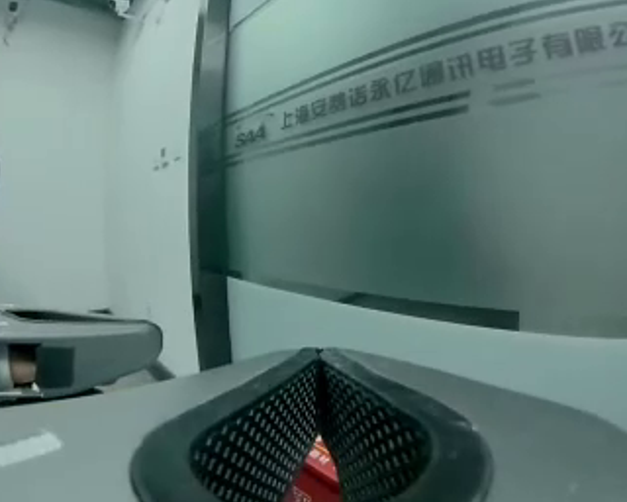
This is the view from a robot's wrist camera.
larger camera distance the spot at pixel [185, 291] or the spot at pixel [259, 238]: the spot at pixel [185, 291]
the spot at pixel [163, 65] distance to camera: 1.298 m
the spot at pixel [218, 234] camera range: 1.089 m
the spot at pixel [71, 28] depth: 1.824 m
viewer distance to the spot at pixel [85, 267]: 2.220 m
